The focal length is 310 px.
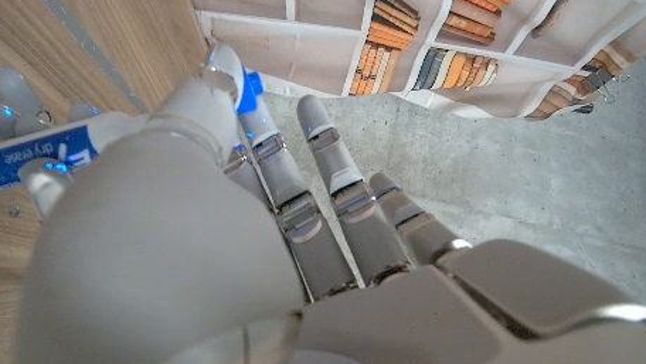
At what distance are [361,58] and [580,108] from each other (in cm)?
54.3

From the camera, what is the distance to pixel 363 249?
115 millimetres

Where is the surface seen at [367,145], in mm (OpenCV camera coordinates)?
(125, -94, 944)

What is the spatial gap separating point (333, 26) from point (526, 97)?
483 millimetres

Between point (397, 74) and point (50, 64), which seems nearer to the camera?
point (50, 64)

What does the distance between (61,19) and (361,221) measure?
0.44 metres

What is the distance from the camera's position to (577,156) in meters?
0.97

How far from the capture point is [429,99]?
83.1cm

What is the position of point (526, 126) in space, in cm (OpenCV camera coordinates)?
(58.7, -14.2, 99.1)

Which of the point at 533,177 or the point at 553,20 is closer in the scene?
the point at 553,20

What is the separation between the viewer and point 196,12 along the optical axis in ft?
2.26

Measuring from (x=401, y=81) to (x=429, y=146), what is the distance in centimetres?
24.4

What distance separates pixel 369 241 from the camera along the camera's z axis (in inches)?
4.56

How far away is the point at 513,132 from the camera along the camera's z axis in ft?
3.22

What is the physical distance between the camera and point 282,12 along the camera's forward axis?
2.238ft

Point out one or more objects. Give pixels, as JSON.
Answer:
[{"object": "small blue pen cap", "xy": [252, 91]}]

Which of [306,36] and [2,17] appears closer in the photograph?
[2,17]

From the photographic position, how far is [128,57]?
0.48 m
